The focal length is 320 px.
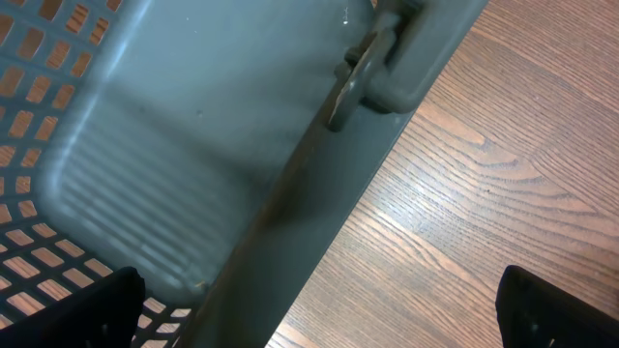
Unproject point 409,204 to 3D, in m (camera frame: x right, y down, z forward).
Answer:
(0.105, 0.031, 0.329)

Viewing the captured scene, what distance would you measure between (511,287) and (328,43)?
27.7cm

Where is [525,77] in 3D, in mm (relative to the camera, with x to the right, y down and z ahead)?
(219, -99, 314)

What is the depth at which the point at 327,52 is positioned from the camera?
1.017ft

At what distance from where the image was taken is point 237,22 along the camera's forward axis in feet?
1.027

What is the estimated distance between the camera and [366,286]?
33.7 cm

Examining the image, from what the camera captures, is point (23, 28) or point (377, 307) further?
point (377, 307)

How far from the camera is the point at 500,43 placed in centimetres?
31.5

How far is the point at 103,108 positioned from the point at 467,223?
1.312 ft

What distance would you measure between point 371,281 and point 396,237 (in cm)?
5.5

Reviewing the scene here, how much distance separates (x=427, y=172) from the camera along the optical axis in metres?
0.326

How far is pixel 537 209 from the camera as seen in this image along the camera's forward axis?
31.7cm

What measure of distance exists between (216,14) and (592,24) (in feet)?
1.224

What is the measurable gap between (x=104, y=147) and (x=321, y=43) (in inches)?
9.87

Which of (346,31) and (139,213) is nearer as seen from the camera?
(346,31)

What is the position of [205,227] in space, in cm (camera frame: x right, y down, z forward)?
(-10.9, 5.5, 33.0)

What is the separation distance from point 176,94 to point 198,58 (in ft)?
0.141

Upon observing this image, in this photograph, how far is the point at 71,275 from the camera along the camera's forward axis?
0.951ft

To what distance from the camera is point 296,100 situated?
0.315 m

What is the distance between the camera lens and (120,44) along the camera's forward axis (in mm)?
319
